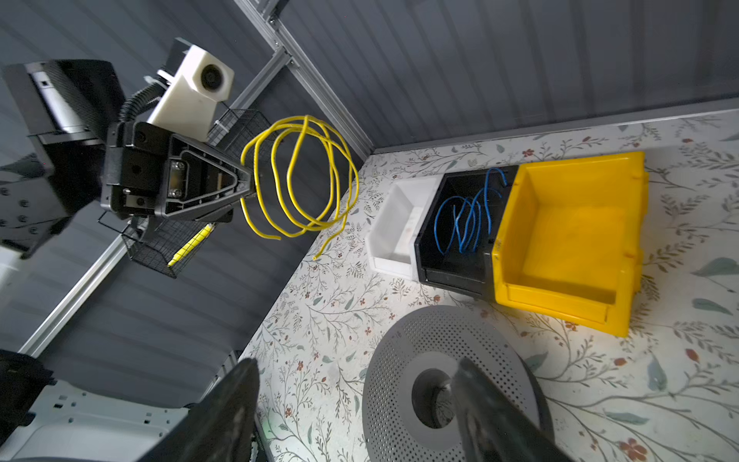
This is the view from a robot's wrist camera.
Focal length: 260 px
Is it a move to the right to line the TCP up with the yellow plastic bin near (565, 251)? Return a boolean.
True

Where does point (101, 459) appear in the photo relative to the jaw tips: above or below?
Below

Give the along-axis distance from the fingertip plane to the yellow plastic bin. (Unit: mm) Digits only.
225

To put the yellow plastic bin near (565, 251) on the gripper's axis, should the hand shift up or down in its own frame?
down

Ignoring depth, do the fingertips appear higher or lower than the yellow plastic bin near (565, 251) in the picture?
Lower

